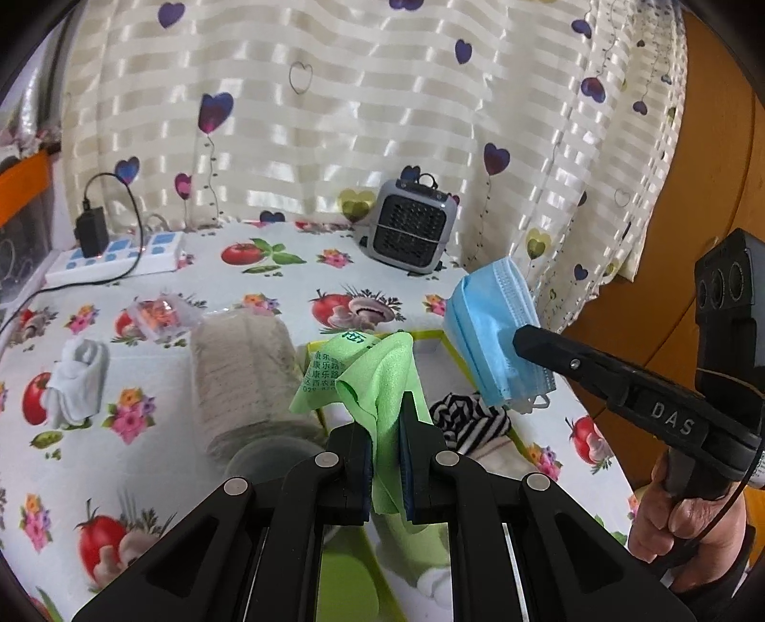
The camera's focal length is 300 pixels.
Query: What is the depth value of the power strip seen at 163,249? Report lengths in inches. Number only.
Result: 11.3
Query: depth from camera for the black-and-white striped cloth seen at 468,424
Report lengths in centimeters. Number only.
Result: 20.1
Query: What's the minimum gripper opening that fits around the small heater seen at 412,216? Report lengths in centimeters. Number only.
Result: 11.3
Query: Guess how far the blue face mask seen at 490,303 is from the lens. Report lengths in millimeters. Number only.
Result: 202
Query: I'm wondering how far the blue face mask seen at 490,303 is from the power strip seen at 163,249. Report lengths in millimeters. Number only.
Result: 372
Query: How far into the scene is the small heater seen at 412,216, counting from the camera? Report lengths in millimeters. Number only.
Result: 371
